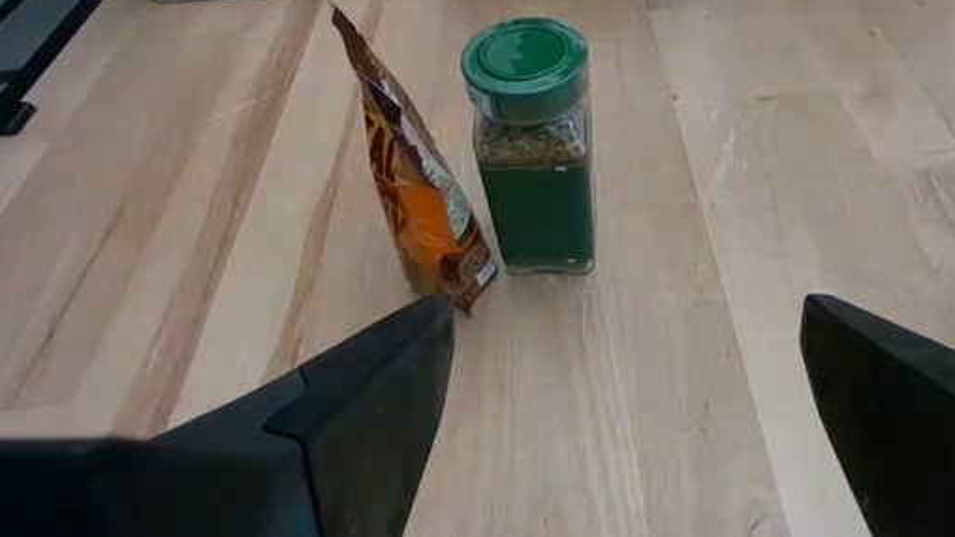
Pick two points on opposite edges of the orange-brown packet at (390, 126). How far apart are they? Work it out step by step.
Physical size ≈ 13.0 cm
Endpoints: (343, 13), (468, 313)
Size in the image = √((468 − 343)² + (313 − 13)²) = 325 px
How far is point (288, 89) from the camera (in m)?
0.385
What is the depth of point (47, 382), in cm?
26.2
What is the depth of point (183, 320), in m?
0.278
